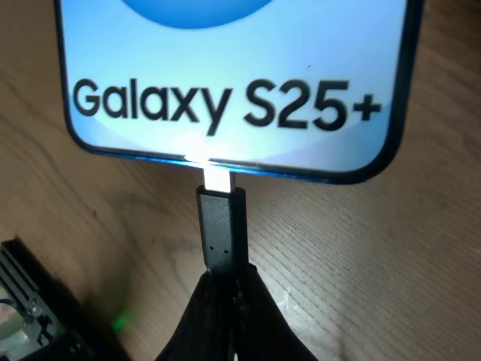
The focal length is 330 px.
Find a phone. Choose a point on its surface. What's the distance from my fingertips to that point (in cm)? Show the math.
Where the fingertips would meet: at (219, 298), depth ≈ 9.5 cm
Phone: at (256, 86), depth ≈ 5.9 cm
Ahead = object depth - fingertip depth = 5.9 - 9.5 = -3.6 cm
Right of the fingertips ≈ 0.7 cm
Down from the fingertips ≈ -5.2 cm
Distance = √(ahead² + right² + down²) = √((-3.6)² + 0.7² + (-5.2)²) = 6.4 cm
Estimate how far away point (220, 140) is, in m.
0.064
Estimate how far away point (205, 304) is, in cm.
7.4
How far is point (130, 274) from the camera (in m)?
0.381
